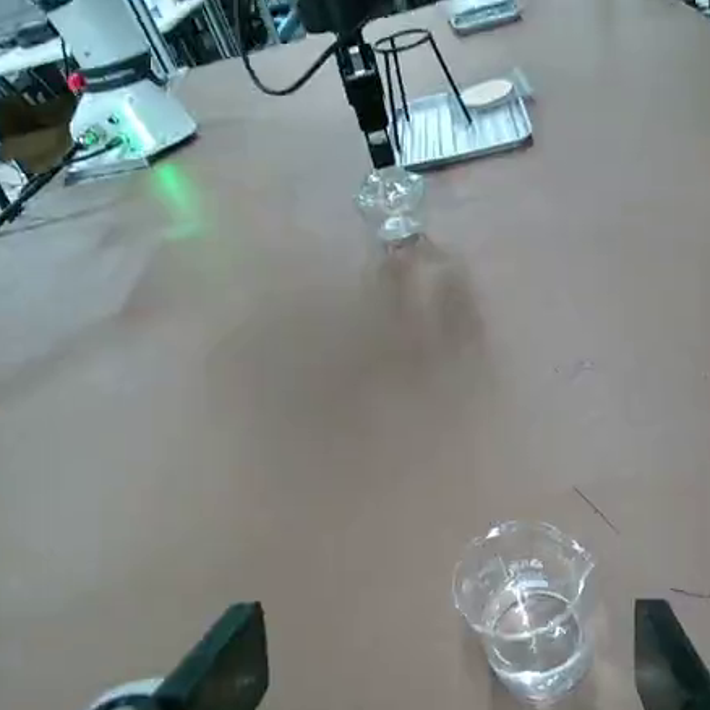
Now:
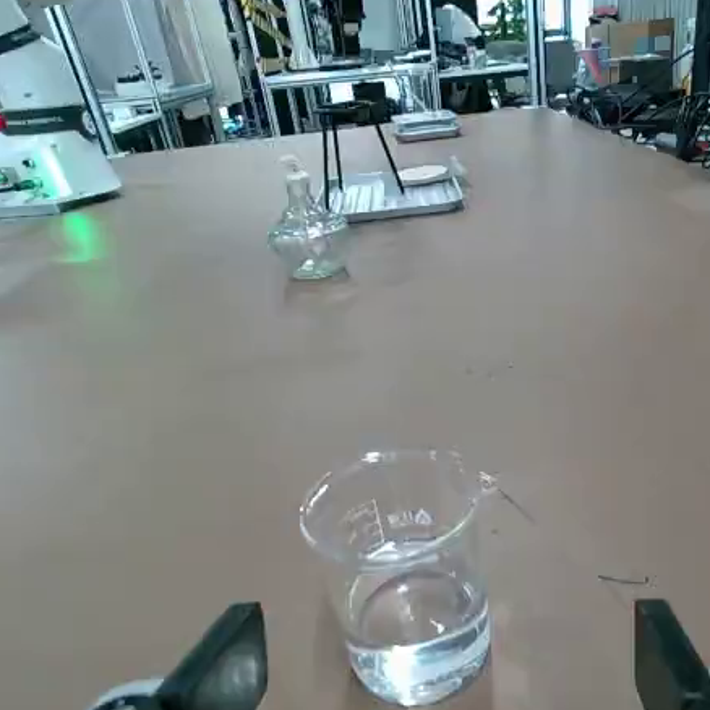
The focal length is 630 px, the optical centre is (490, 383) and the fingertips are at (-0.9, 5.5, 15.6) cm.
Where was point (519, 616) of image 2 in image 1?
[613, 623]
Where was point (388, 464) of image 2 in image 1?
[507, 534]
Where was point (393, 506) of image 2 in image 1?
[513, 557]
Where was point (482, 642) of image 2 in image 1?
[585, 650]
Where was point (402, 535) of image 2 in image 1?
[521, 575]
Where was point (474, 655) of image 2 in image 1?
[580, 660]
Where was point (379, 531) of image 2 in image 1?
[504, 576]
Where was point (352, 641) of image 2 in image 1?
[491, 649]
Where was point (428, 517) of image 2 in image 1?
[540, 564]
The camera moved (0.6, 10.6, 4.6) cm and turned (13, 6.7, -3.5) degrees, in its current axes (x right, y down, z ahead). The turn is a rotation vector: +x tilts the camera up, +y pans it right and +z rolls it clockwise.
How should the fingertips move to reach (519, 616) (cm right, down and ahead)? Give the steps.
Match in image 1: (613, 623)
Lens distortion: small
Corrected for the turn = (613, 623) rotated by (-13, -6.7, 3.5) degrees = (527, 806)
Shift in y = 806 - 616 = 190 px
Pixels from centre = 806 - 383 = 423 px
Depth = (focal length · move down - pixels from centre · move ahead) / shift = (630 · 10.6 - 423 · 4.6) / 190 = (6678 - 1945.8) / 190 = 4732.2 / 190 = 24.9 cm
Right of the camera = (x - centre x) · depth / focal length = (519 - 490) · 24.9 / 630 = 1.1 cm
Down from the camera = (y - centre y) · depth / focal length = (616 - 383) · 24.9 / 630 = 9.2 cm
From the fingertips = (right, down, depth) - fingertips = (1.1, 9.2, 24.9) - (-0.9, 5.5, 15.6) = (2.0, 3.7, 9.3) cm
Would closing now pinch that exact spot? no
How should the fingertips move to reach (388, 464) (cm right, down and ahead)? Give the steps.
Match in image 1: (507, 534)
Lens distortion: small
Corrected for the turn = (507, 534) rotated by (-13, -6.7, 3.5) degrees = (416, 697)
Shift in y = 697 - 464 = 233 px
Pixels from centre = 697 - 383 = 314 px
Depth = (focal length · move down - pixels from centre · move ahead) / shift = (630 · 10.6 - 314 · 4.6) / 233 = (6678 - 1444.4) / 233 = 5233.6 / 233 = 22.5 cm
Right of the camera = (x - centre x) · depth / focal length = (388 - 490) · 22.5 / 630 = -3.6 cm
Down from the camera = (y - centre y) · depth / focal length = (464 - 383) · 22.5 / 630 = 2.9 cm
From the fingertips = (right, down, depth) - fingertips = (-3.6, 2.9, 22.5) - (-0.9, 5.5, 15.6) = (-2.7, -2.6, 6.9) cm
Would closing now pinch that exact spot? no
